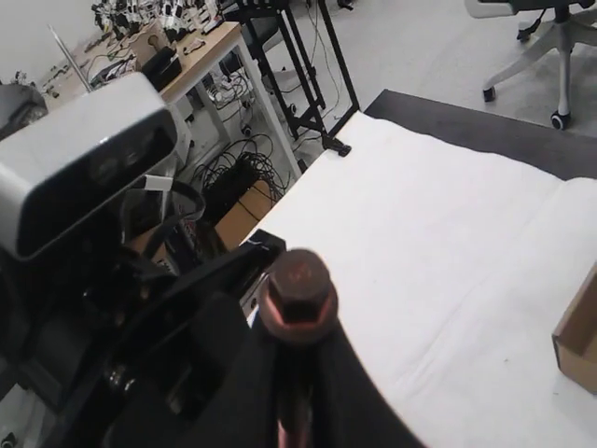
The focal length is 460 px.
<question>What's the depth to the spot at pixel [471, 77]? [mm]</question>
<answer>approximately 2059 mm</answer>
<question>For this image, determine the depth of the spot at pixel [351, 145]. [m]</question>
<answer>approximately 0.773 m</answer>
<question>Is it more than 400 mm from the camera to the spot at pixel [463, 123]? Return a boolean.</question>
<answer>true</answer>
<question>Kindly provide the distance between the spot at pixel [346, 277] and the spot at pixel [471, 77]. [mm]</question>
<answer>approximately 1764 mm</answer>
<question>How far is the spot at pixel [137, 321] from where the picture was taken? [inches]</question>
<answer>approximately 6.5 in</answer>
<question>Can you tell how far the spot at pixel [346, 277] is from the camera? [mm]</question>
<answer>approximately 569 mm</answer>
